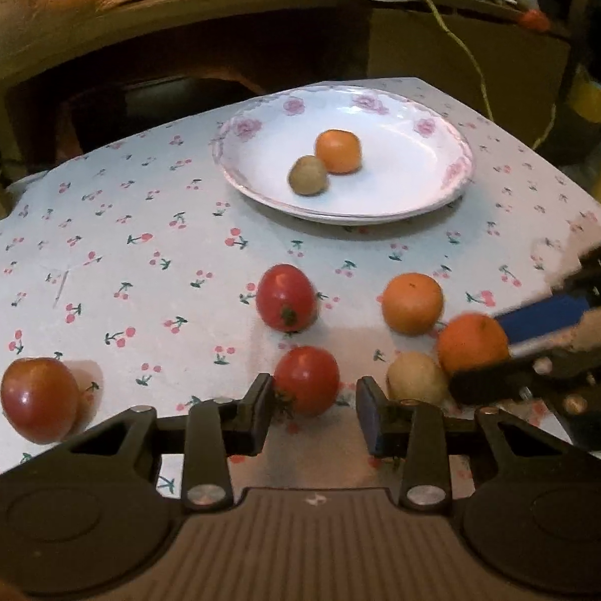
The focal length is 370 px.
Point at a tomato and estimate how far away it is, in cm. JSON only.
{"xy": [286, 296], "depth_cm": 15.3}
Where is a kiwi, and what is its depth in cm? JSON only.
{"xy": [308, 175], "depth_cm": 20.2}
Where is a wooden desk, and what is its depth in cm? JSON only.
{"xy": [212, 13], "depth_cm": 23.1}
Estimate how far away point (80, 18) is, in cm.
17.7
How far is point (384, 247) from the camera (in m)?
0.198
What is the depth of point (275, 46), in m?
0.355
